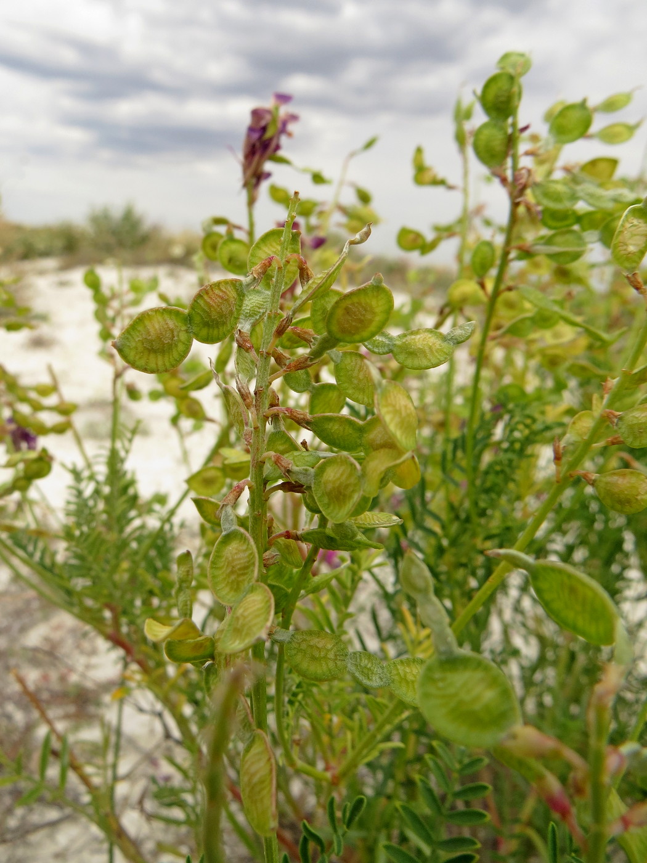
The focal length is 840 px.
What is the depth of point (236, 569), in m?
0.078
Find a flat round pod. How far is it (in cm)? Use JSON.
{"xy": [259, 785], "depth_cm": 7.4}
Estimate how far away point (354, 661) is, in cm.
8.5
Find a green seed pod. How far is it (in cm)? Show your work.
Position in the image: (569, 597)
Edges: (498, 549), (615, 635)
Apparent span = √((615 − 498)² + (635 − 549)²) = 145 px
Real span ≈ 1.2 cm
Distance = focal length × real span ÷ apparent span = 840 × 1.2 ÷ 145 = 7.0 cm
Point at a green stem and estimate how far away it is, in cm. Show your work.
Position in the image: (485, 330)
Edges: (472, 520), (513, 116)
Apparent span = √((513 − 472)² + (520 − 116)²) = 406 px
Real span ≈ 7.0 cm
Distance = focal length × real span ÷ apparent span = 840 × 7.0 ÷ 406 = 14.5 cm
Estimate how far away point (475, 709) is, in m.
0.067
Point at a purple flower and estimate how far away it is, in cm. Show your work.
Position in the image: (264, 140)
Edges: (251, 202), (281, 93)
Apparent span = √((281 − 251)² + (202 − 93)²) = 113 px
Real span ≈ 2.1 cm
Distance = focal length × real span ÷ apparent span = 840 × 2.1 ÷ 113 = 15.6 cm
